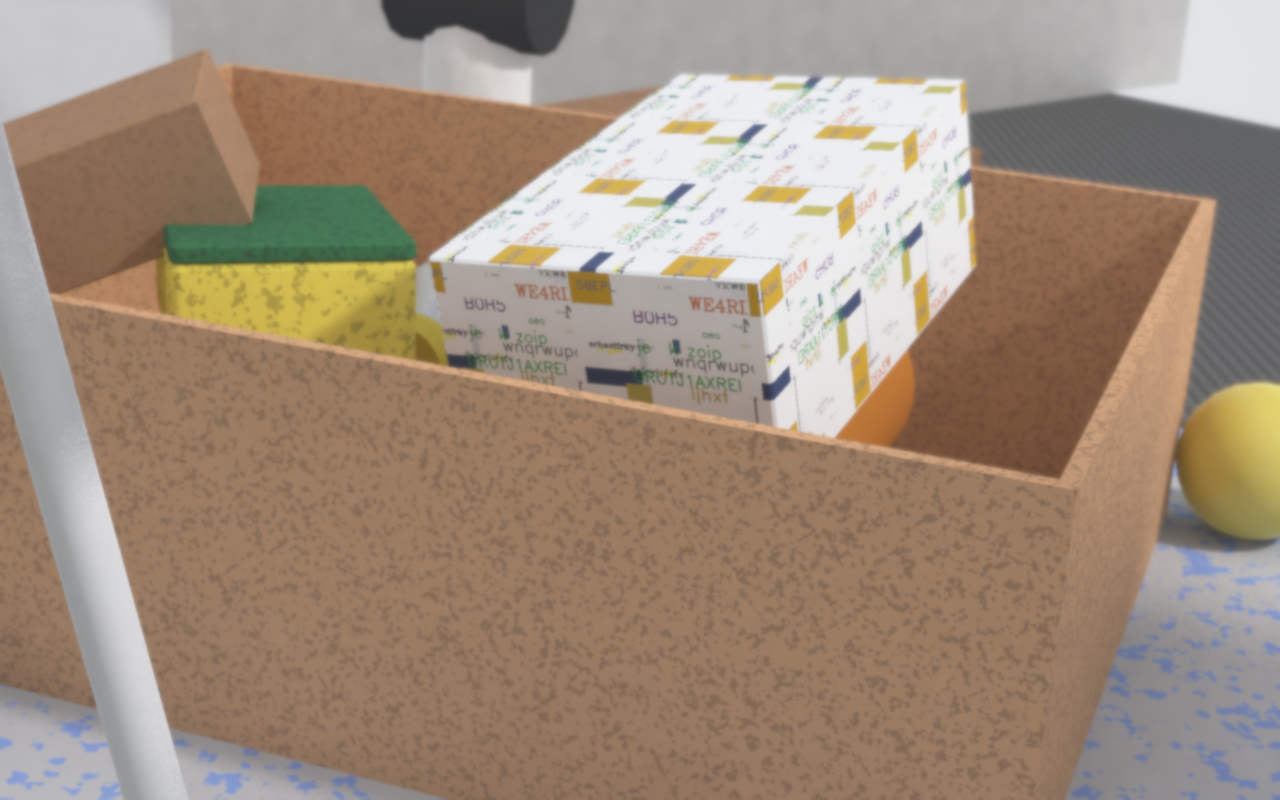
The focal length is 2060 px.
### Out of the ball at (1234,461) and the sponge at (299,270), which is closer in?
sponge

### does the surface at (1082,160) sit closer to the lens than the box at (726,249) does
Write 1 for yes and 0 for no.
0

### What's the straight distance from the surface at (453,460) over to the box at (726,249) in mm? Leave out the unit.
89

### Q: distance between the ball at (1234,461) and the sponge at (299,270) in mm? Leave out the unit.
333

